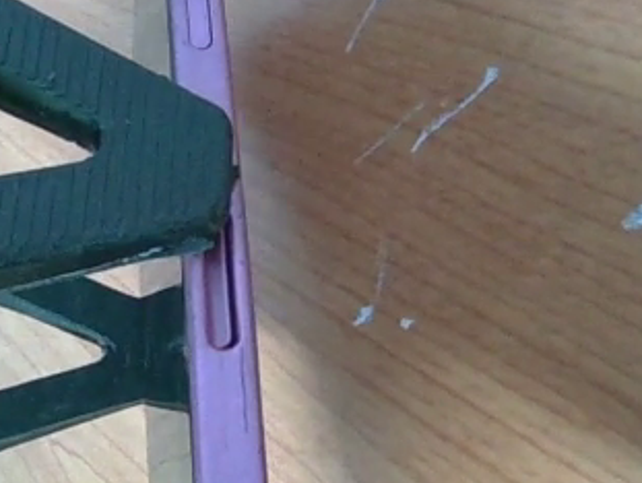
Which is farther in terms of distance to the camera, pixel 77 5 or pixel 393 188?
pixel 77 5

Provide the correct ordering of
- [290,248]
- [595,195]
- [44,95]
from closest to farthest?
[44,95] → [595,195] → [290,248]

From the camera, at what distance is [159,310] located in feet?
0.522

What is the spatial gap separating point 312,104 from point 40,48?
8.6cm

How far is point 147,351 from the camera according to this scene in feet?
0.513

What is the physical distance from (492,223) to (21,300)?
89 millimetres

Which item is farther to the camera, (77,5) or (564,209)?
(77,5)

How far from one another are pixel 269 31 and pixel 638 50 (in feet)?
0.268

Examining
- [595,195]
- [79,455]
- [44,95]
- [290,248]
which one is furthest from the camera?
[79,455]

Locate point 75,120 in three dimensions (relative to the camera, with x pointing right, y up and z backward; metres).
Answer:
(-0.027, 0.013, -0.088)

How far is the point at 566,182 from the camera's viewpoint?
0.130 m

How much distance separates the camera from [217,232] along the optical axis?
91 millimetres

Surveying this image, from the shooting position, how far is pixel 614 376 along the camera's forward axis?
4.83 inches

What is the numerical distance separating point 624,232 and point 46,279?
0.084m

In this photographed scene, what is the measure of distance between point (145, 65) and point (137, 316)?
0.262 ft

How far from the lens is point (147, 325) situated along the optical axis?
158mm

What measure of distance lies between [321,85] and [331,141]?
0.040 ft

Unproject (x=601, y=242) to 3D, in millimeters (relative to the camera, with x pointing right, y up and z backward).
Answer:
(41, 0, -126)

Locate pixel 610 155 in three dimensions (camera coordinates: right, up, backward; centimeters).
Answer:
(4.2, 1.2, -12.6)

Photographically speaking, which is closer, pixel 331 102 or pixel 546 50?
pixel 546 50

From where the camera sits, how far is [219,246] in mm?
92

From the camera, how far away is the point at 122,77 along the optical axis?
9.0 cm

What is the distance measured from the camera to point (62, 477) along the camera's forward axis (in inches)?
9.04
